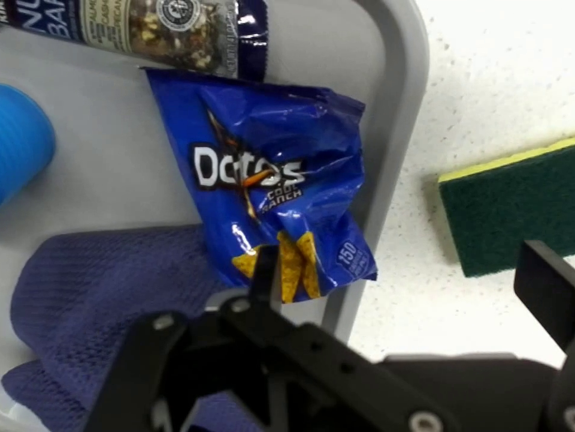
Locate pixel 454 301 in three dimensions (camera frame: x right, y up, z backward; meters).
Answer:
(0.118, -0.060, -0.302)

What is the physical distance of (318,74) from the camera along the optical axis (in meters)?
0.237

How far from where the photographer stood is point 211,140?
21.8cm

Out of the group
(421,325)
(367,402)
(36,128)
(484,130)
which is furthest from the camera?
(421,325)

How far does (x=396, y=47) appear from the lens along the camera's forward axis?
21.6 cm

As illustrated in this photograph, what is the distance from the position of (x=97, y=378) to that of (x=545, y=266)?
258mm

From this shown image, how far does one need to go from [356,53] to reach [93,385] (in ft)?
0.815

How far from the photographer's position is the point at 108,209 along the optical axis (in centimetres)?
29.9

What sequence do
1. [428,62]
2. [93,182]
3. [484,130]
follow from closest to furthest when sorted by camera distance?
1. [428,62]
2. [484,130]
3. [93,182]

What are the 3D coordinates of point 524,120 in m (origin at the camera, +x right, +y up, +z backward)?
(0.132, 0.053, -0.235)

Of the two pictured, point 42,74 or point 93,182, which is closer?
point 42,74

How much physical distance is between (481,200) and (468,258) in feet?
0.134

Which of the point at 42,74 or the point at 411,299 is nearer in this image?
the point at 42,74

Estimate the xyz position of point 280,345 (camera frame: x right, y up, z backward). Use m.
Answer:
(-0.001, -0.027, -0.091)

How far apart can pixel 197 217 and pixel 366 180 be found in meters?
0.115

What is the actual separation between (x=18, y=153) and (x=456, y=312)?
29.1 centimetres

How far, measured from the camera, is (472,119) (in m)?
0.239

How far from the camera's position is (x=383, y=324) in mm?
321

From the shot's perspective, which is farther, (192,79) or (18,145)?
(18,145)

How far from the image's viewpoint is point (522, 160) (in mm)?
232

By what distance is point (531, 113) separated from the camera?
233mm

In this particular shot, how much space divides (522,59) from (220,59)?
0.517ft

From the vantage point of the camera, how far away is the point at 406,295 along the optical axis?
12.02 inches
